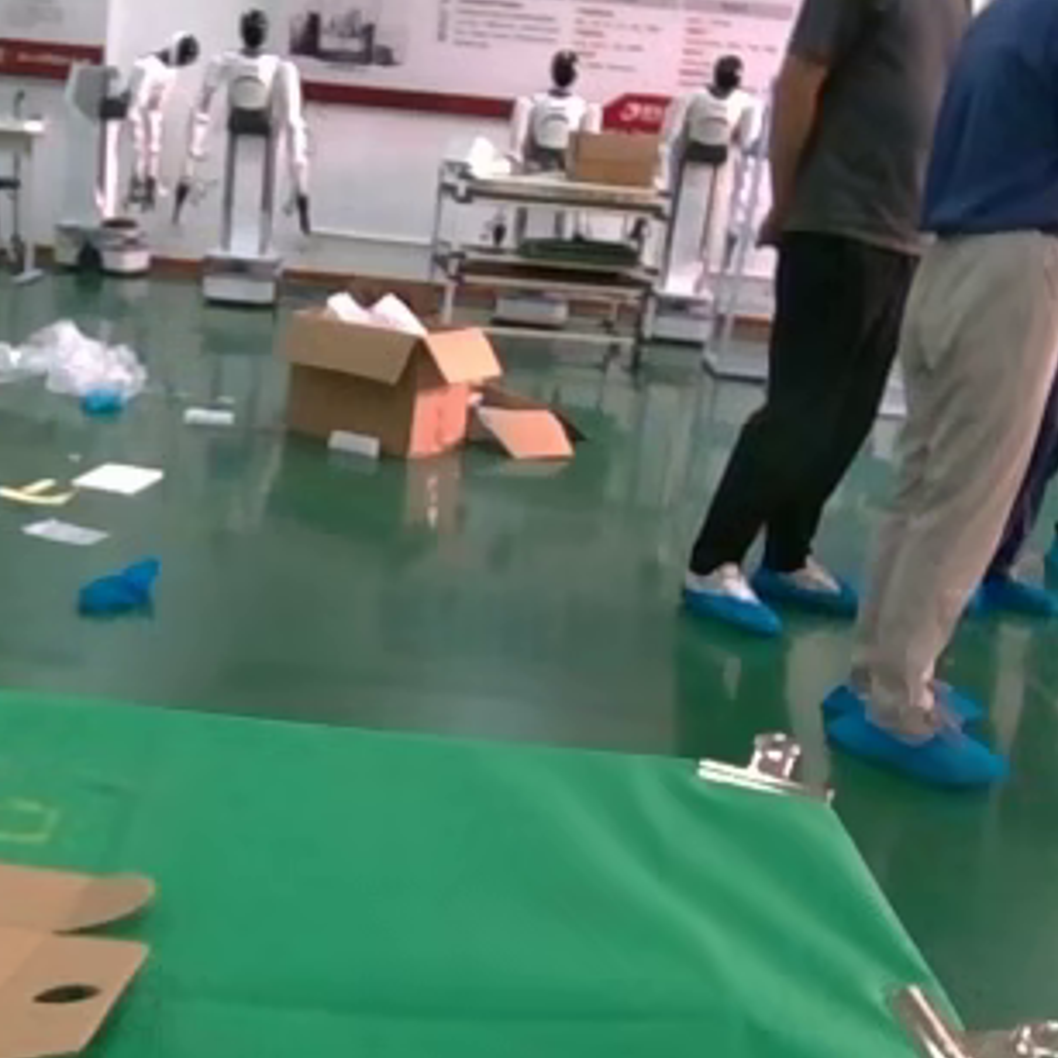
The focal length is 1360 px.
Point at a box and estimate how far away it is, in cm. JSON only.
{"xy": [363, 380], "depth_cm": 436.9}
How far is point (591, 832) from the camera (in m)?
0.705
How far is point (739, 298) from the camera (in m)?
6.358
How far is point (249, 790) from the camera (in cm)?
72.1
